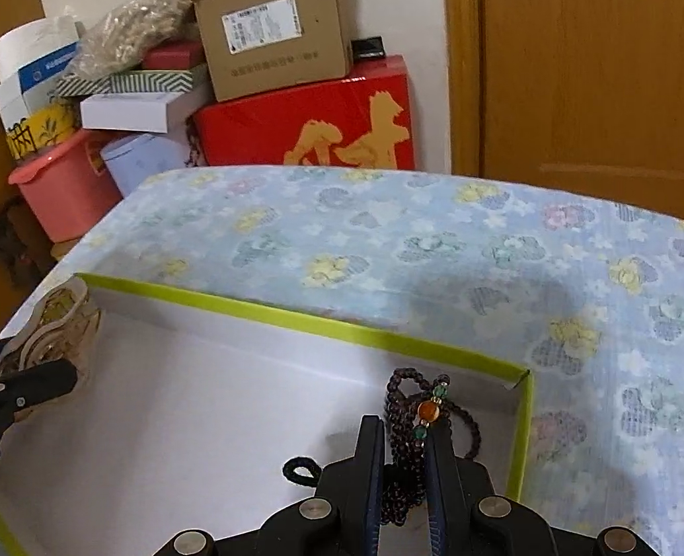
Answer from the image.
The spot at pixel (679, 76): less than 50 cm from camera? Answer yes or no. No
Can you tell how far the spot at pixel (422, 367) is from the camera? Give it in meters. 0.145
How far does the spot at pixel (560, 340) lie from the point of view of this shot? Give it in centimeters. 16.6
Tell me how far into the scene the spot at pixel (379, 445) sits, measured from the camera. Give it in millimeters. 94
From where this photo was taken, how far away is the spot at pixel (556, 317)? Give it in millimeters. 176
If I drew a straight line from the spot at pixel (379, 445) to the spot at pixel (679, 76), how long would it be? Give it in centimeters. 101.1
